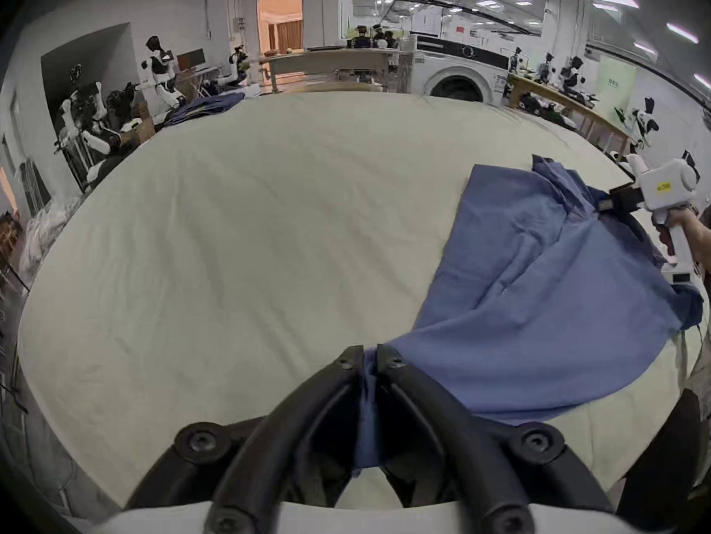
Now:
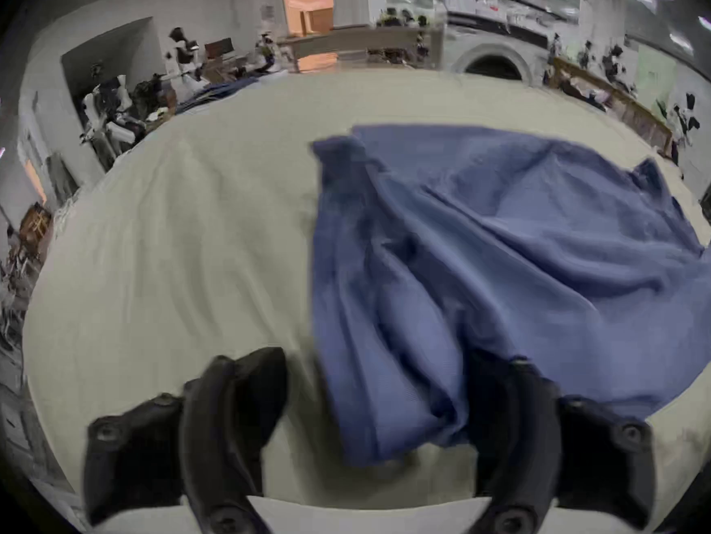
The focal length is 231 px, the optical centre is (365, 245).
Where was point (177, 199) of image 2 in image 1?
[228, 200]
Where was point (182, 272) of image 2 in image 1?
[264, 249]
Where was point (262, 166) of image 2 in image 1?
[302, 177]
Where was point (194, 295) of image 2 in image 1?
[282, 262]
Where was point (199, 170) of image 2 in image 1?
[239, 177]
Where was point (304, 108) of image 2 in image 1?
[314, 132]
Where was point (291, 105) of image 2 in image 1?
[302, 129]
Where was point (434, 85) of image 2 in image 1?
[410, 114]
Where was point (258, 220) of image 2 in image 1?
[319, 214]
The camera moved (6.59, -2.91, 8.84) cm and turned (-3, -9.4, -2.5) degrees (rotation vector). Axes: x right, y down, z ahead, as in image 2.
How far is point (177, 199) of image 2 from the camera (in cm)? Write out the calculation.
Match in image 1: (228, 200)
Lens distortion: too large to triangulate
Depth ≈ 17.8 cm
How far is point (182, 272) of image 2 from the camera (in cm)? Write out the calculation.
Match in image 1: (264, 249)
Lens distortion: too large to triangulate
Depth ≈ 12.7 cm
